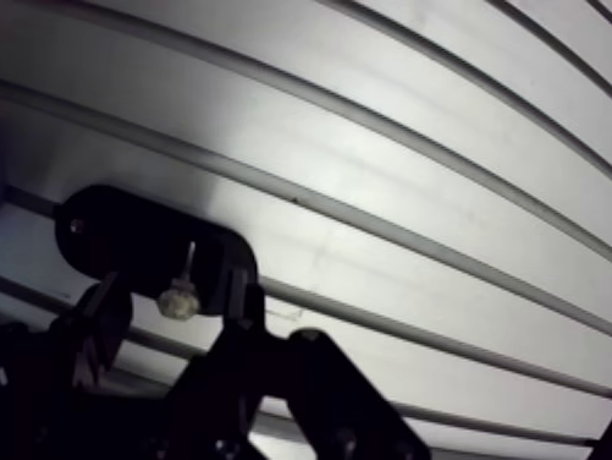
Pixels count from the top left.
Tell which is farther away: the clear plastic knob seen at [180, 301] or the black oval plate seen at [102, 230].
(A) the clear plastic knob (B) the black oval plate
(B) the black oval plate
